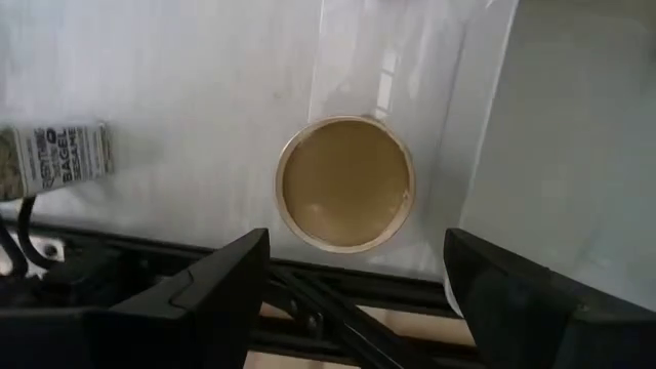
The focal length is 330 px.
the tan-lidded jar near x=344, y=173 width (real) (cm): 6.1
